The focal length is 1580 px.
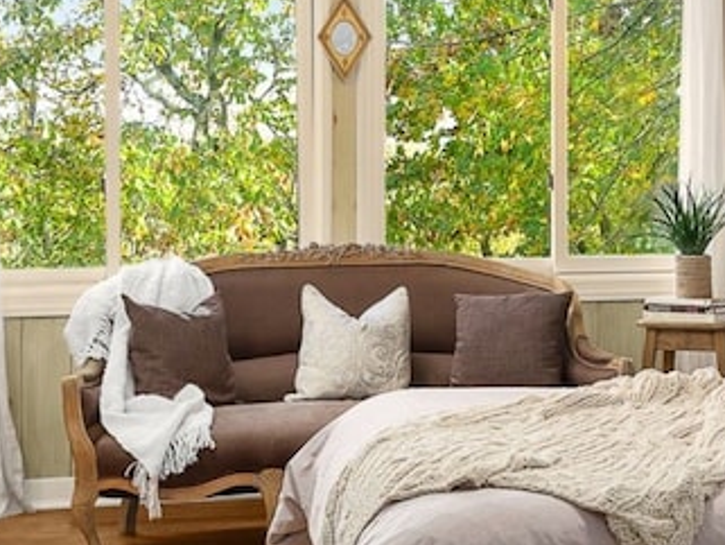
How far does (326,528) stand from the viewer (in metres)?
3.40

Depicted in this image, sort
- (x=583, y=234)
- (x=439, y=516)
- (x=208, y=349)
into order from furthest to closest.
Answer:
(x=583, y=234) > (x=208, y=349) > (x=439, y=516)

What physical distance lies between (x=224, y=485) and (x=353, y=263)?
1143 mm

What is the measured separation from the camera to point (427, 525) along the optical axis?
285cm

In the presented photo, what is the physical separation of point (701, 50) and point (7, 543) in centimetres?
327

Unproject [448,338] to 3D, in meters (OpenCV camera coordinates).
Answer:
(0.31, 0.24, 5.82)

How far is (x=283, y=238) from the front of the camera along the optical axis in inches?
248

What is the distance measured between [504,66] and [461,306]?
1224 mm

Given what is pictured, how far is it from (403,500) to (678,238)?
3.32 m

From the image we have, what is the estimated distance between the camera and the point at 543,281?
5956mm

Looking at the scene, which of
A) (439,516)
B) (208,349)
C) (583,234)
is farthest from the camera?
(583,234)

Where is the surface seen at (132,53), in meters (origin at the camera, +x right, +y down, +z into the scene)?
(-0.90, -0.86, 6.17)

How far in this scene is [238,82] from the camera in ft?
20.5

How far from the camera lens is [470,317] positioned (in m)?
5.60

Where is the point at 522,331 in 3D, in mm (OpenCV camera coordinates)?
(553, 203, 5507)

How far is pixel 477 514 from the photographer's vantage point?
2.87m

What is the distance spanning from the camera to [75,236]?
6.17 m

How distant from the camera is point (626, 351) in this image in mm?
6510

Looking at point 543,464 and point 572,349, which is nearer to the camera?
point 543,464

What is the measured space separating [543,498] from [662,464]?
12.1 inches

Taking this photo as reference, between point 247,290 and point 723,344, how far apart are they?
177 centimetres

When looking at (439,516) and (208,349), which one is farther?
(208,349)

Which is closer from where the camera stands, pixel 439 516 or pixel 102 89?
pixel 439 516
